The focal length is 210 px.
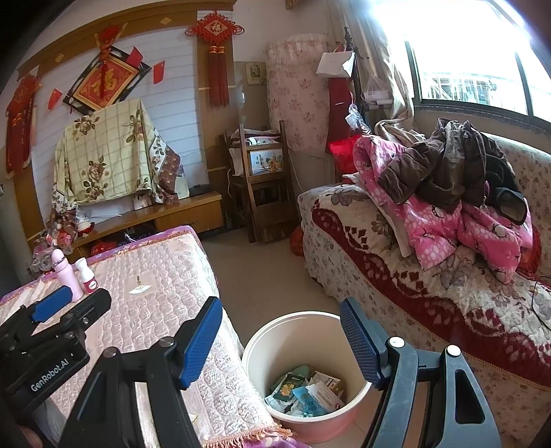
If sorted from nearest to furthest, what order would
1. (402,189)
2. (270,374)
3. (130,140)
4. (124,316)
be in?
(124,316)
(270,374)
(402,189)
(130,140)

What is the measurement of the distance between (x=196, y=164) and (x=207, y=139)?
0.25 m

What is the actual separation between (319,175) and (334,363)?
1453 mm

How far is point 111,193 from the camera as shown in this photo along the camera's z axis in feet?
4.20

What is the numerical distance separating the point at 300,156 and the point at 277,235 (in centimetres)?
66.9

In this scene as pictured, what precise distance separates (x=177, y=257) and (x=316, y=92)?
61.17 inches

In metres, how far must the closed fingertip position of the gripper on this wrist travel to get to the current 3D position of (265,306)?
0.95

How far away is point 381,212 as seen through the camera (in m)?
0.64

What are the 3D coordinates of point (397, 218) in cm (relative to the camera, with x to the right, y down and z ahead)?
(36.2, -7.4, 57.5)

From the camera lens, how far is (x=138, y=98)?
1.09 meters

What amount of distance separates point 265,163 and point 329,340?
135.0cm

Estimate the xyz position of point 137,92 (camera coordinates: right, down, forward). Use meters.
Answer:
(-1.200, -1.275, 1.139)

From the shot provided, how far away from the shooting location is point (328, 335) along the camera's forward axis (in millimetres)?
474

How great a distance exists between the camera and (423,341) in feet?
1.56

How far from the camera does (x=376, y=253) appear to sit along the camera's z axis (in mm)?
622

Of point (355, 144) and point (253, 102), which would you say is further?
point (253, 102)

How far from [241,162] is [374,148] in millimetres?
1137

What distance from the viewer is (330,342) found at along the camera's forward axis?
1.570 feet

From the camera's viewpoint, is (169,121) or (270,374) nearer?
(270,374)

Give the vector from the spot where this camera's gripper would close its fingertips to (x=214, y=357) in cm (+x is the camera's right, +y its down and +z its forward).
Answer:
(-10.4, 14.8, 16.4)

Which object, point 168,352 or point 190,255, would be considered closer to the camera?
point 168,352

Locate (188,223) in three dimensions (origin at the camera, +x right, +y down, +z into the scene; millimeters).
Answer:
(-699, -147, 1523)

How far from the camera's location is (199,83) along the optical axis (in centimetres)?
137.7

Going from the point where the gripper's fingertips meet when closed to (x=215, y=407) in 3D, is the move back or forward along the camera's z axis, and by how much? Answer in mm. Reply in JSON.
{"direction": "forward", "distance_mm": 84}

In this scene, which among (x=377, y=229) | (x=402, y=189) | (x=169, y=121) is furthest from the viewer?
(x=169, y=121)

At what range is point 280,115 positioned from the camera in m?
1.52

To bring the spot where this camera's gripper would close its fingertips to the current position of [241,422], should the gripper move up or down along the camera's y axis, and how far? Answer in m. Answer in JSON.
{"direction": "down", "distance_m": 0.191}
